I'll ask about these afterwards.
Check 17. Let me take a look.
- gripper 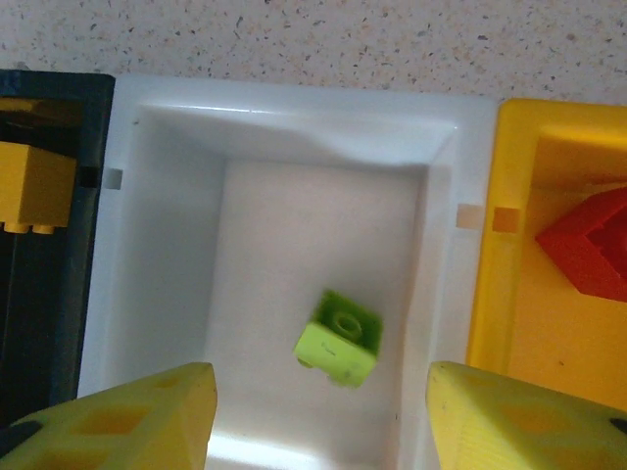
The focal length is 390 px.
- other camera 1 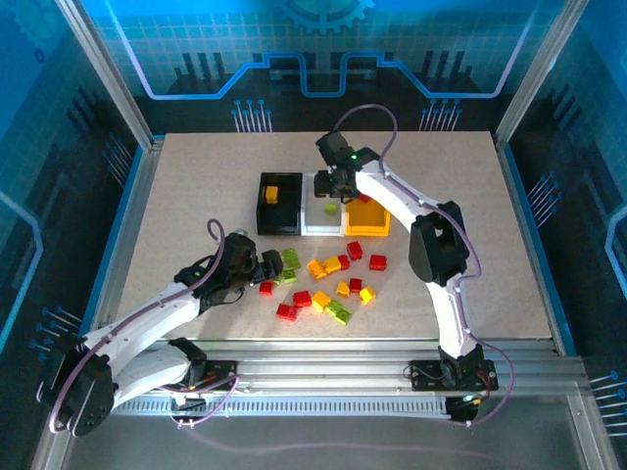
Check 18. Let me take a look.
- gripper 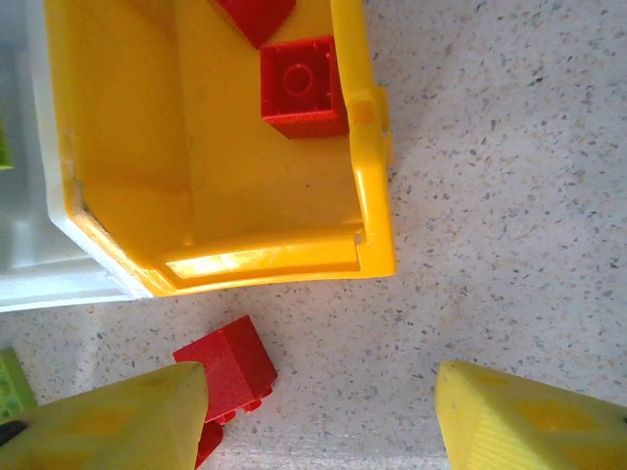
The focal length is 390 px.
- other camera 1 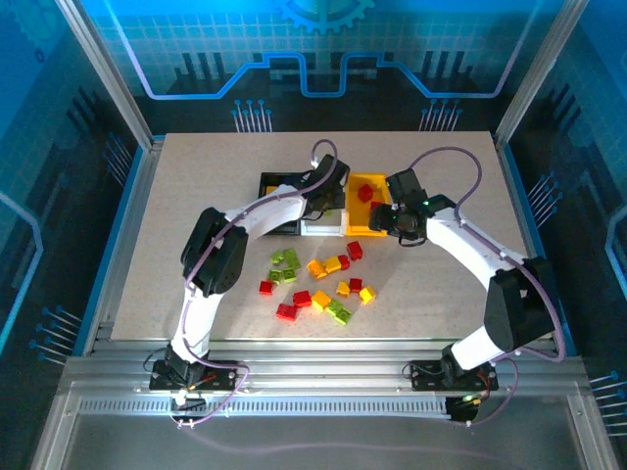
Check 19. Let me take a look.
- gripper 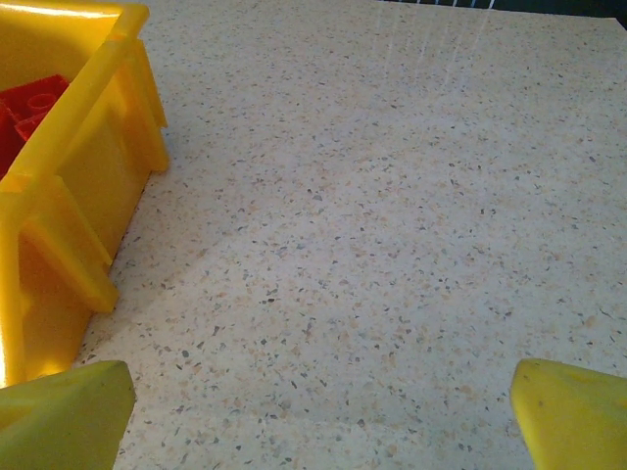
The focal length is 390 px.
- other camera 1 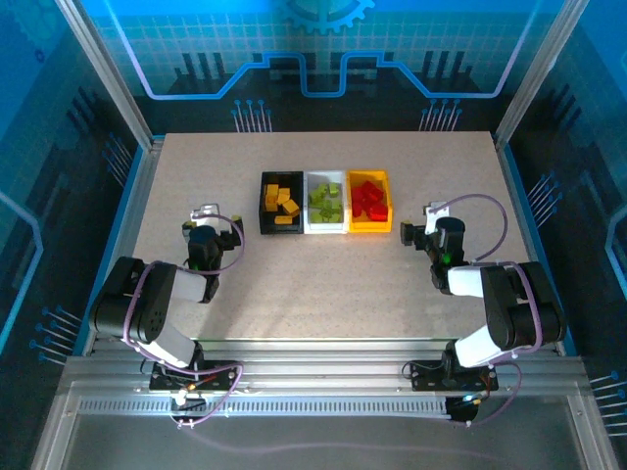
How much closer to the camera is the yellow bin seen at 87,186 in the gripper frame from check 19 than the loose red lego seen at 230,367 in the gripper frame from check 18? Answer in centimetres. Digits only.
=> 3.0
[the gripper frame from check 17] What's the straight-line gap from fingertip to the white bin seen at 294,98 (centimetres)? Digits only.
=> 8.2
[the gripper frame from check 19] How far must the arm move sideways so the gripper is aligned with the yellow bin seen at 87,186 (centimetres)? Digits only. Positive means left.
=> 9.4
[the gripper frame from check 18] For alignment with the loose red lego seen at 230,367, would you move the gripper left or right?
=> left
